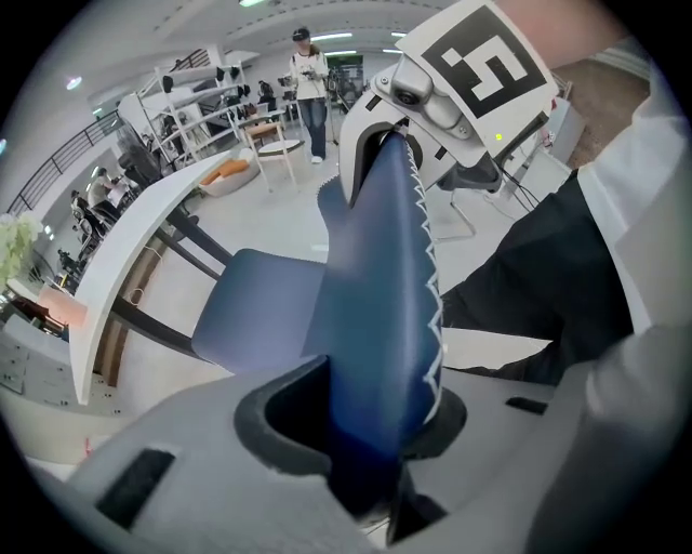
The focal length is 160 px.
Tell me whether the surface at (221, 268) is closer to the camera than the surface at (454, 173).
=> no
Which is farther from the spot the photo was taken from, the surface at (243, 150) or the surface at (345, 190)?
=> the surface at (243, 150)
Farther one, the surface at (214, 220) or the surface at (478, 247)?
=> the surface at (214, 220)
